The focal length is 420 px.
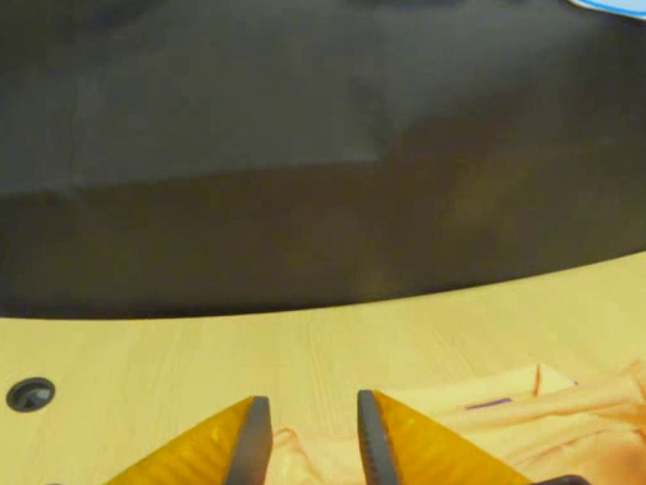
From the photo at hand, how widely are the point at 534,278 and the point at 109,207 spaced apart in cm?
49.0

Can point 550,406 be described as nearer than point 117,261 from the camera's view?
Yes

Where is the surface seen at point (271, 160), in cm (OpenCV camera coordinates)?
(-4.7, -8.6, 36.8)

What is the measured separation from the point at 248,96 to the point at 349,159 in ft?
0.377

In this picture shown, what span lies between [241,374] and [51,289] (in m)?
0.267

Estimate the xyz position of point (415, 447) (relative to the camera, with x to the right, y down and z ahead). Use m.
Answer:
(0.029, 0.073, 0.111)

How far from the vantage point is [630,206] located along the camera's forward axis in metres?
0.451

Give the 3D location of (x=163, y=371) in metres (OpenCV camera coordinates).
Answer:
(-0.144, 0.135, 0.335)

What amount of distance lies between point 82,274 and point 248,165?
0.781 ft

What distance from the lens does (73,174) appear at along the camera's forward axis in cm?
35.3

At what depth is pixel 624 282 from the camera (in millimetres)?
420

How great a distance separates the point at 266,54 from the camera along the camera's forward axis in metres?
0.330

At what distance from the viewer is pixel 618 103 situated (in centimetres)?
38.0

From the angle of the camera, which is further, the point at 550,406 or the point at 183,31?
the point at 183,31

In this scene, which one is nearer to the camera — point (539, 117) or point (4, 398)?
point (4, 398)

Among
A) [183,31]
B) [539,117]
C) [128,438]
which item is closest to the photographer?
[128,438]

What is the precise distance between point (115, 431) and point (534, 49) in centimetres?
56.5

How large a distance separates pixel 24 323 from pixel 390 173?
462mm

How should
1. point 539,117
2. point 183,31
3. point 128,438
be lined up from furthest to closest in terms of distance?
point 539,117 > point 183,31 > point 128,438

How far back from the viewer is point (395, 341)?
37.5 centimetres

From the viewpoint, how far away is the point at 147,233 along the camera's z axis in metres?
0.387

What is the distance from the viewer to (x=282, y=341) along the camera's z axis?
38.0cm

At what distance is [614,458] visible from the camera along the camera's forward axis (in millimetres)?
196
